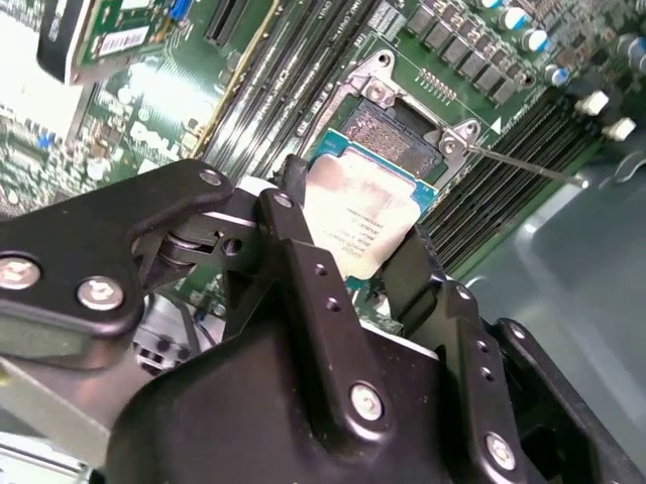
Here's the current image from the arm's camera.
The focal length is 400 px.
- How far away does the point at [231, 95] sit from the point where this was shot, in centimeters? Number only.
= 19.1
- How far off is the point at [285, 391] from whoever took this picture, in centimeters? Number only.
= 6.7
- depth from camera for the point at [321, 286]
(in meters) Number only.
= 0.084
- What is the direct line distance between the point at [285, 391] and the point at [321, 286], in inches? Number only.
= 0.9
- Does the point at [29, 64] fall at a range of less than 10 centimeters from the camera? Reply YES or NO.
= NO
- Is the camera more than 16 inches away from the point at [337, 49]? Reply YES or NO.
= NO
